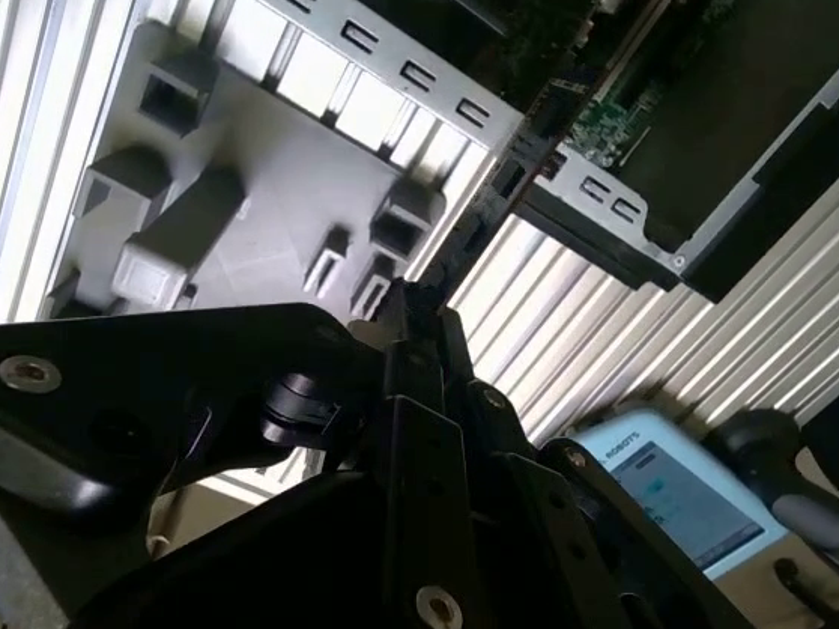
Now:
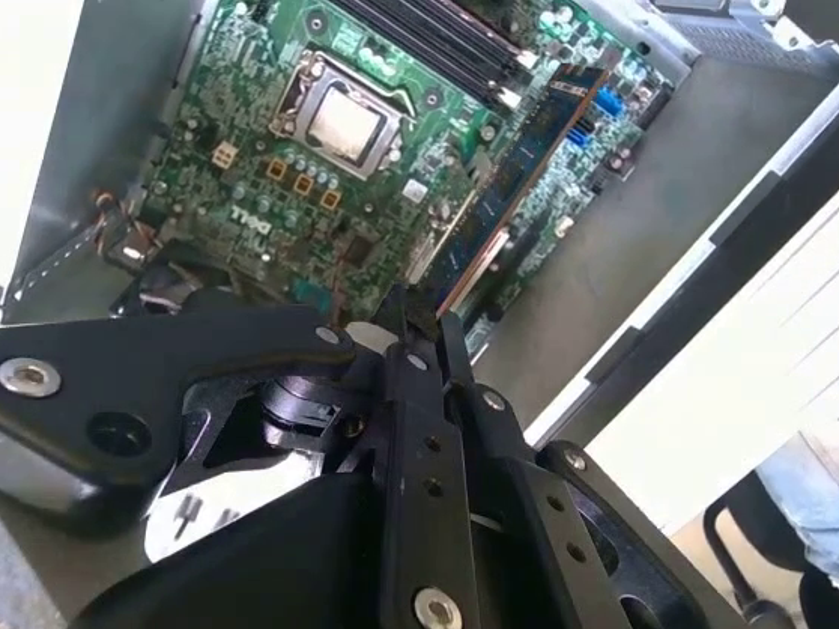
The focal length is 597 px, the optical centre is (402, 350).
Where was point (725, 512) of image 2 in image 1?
[805, 451]
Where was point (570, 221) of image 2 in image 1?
out of view
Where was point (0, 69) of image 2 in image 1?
out of view
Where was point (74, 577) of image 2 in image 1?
on the gripper
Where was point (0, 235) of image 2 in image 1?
out of view
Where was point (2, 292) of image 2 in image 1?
out of view
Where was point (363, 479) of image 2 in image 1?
on the gripper
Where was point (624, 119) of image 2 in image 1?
out of view
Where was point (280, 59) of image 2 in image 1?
out of view
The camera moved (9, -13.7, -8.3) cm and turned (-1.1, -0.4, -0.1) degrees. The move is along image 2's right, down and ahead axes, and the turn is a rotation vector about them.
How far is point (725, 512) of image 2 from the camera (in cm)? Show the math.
Same point in image 1: (805, 451)
Lens distortion: small
Corrected for the turn = (805, 451) rotated by (1.1, 0.4, 0.1) degrees = (810, 440)
Disparity in x = 810 − 725 = 85 px
Pixels from centre = 810 − 402 = 408 px
Depth = (focal length × move right − pixels from centre × move ahead) / disparity = (597 × 9 − 408 × (-8.3)) / 85 = (5373 − (-3386.4)) / 85 = 8759.4 / 85 = 103.1 cm
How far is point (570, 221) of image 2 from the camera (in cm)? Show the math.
Same point in image 1: out of view, so can't triangulate
Estimated depth ≈ 38.0 cm
